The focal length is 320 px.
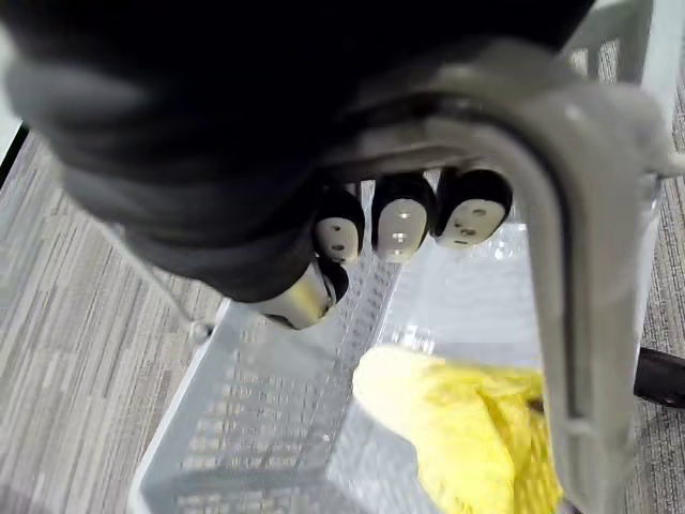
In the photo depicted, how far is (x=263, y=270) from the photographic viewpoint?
7.0 cm

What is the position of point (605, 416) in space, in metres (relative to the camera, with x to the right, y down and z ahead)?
(0.066, 0.036, 0.077)

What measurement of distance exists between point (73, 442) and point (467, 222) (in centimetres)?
109.8

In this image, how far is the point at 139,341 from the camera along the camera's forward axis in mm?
837

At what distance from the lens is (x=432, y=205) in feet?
0.299

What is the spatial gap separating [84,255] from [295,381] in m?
1.072

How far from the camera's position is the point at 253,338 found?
287 mm

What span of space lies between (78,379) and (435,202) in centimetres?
111.3

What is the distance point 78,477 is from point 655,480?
111.5cm

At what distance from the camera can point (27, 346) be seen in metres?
0.998

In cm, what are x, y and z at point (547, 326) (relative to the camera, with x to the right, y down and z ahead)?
(4.6, 1.2, 6.9)

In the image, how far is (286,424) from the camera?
1.107ft

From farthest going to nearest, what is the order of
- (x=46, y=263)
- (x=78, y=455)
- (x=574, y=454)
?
(x=46, y=263) → (x=78, y=455) → (x=574, y=454)

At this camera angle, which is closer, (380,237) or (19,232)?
(380,237)

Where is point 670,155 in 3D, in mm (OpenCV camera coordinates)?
(133, -44, 124)

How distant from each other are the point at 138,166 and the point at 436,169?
0.174 feet

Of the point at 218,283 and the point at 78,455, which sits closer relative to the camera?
the point at 218,283

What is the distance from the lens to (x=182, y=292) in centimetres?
84.1

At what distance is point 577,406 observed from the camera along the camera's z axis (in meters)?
0.077

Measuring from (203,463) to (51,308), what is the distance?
1.085 metres

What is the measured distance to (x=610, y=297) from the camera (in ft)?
0.205

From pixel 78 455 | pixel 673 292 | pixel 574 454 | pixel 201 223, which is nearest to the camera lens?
pixel 201 223
